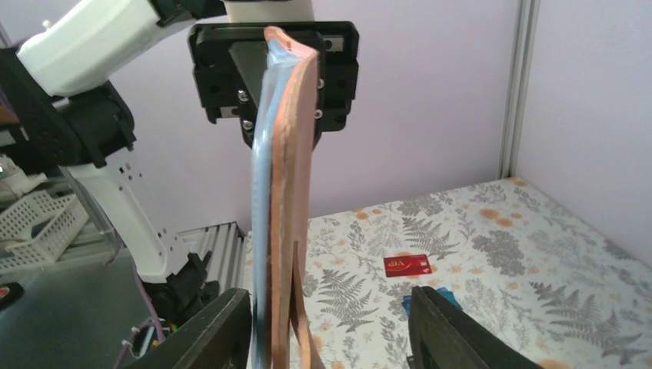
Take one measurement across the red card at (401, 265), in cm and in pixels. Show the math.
Real span: about 8.2 cm
Edges: (385, 267), (428, 264)
Apparent span = sqrt((428 - 385)^2 + (267 - 264)^2) = 43 px
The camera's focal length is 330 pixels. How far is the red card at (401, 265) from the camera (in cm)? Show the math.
Depth = focal length * real span / apparent span = 330 * 8.2 / 43 = 62.9 cm
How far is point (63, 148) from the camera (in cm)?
36.4
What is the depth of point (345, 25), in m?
0.20
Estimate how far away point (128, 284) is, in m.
0.70
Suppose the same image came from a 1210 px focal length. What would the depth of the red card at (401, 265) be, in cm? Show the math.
Depth = focal length * real span / apparent span = 1210 * 8.2 / 43 = 230.7 cm
